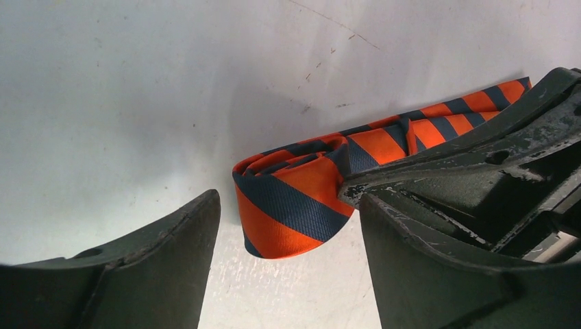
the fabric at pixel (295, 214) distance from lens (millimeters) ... 152
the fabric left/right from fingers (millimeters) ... right by 4
